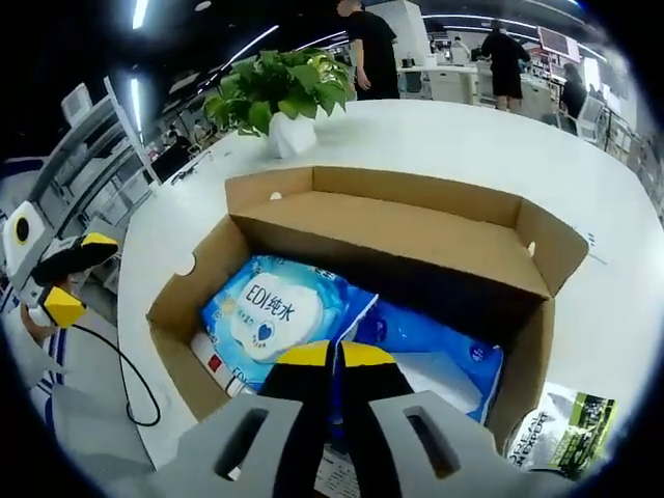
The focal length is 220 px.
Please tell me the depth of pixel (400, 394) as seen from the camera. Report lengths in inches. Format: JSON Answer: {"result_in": 2.2}
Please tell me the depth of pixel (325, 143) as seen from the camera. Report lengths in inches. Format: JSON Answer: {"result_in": 21.0}
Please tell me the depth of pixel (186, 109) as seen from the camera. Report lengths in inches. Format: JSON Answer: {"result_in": 164.8}
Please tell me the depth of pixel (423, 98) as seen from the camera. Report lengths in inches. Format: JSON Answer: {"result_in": 123.0}
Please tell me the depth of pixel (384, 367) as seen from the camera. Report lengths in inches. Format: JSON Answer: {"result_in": 3.0}
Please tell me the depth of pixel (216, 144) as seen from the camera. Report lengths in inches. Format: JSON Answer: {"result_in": 49.0}
